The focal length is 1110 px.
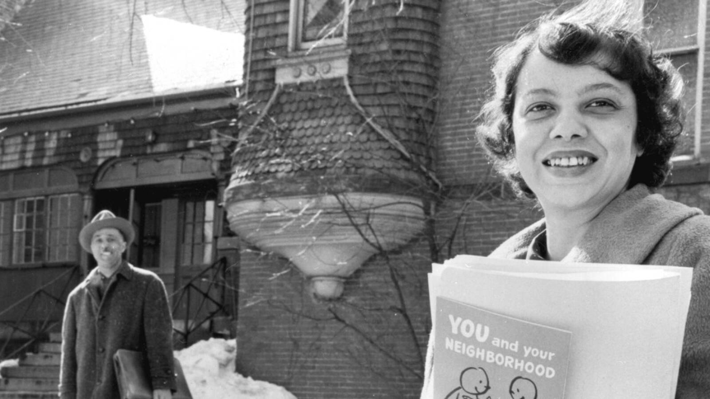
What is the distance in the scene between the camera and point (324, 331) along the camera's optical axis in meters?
11.4

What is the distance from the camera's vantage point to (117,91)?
16.3 meters

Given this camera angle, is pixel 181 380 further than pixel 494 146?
Yes

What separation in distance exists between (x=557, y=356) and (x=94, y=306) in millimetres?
5537

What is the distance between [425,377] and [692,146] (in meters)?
8.14

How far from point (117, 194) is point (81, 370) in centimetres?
1055

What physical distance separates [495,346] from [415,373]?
8845mm

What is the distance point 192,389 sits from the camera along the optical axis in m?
11.6

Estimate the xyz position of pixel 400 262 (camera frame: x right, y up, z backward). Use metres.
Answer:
(0.46, -0.63, -11.12)

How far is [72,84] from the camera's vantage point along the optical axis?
17.0 metres

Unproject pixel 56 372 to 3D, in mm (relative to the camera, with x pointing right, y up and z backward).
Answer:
(-3693, -2142, -13766)

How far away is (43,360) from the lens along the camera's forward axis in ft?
46.8

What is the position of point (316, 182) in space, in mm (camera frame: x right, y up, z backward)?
(-380, 167, -10891)

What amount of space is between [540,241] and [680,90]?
413 mm

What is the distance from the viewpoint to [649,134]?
209cm

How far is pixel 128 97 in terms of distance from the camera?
15742 mm

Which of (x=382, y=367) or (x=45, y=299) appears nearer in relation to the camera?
(x=382, y=367)

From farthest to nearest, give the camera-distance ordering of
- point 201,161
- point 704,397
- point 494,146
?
point 201,161, point 494,146, point 704,397

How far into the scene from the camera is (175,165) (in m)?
15.9

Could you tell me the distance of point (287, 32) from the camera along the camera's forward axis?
38.5ft

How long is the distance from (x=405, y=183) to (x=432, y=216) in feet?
1.44

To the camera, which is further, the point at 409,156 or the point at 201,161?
the point at 201,161

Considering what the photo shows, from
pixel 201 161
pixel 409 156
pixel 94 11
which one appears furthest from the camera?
pixel 94 11
